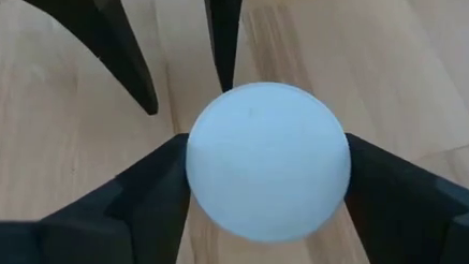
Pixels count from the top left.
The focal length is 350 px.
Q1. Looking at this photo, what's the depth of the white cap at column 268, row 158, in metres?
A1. 0.093 metres

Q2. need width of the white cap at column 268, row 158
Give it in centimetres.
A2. 4.3 centimetres

